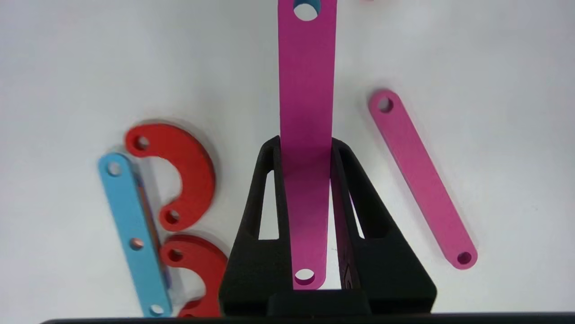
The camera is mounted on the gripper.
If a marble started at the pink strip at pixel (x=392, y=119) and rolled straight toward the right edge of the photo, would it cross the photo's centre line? no
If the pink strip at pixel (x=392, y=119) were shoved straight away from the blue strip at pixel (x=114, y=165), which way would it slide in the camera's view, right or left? right
